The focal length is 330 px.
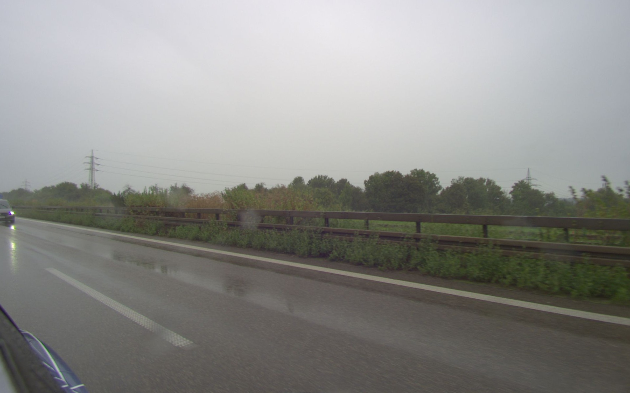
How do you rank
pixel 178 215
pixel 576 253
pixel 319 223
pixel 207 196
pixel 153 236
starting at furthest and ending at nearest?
pixel 207 196 → pixel 178 215 → pixel 153 236 → pixel 319 223 → pixel 576 253

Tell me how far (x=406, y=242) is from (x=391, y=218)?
73 centimetres

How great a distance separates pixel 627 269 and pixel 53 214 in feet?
108

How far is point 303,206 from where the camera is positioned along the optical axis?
1032 centimetres

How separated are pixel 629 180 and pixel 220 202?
1245cm

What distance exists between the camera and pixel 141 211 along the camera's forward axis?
1644 cm

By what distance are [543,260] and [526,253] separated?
0.36m

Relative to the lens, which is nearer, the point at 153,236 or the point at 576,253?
the point at 576,253

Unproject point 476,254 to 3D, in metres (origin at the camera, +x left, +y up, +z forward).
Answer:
(-3.04, -1.06, 5.99)

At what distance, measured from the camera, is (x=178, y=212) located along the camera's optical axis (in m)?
14.1

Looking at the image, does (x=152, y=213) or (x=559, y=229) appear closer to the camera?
(x=559, y=229)

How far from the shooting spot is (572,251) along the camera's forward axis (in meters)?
5.37

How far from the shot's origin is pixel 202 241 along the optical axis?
1151 cm

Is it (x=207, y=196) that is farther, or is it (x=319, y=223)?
(x=207, y=196)

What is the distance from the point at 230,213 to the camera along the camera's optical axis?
1164 cm

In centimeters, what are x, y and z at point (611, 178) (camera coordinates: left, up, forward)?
(-489, 26, 532)

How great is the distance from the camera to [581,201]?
5824mm

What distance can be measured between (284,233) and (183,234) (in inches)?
213

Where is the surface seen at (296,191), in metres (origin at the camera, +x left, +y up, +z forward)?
(0.42, 0.13, 10.09)

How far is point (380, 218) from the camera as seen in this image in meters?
7.85

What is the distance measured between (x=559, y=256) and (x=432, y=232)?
7.91 ft

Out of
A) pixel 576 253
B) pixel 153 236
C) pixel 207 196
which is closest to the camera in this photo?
pixel 576 253

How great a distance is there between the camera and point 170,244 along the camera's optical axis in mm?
11086
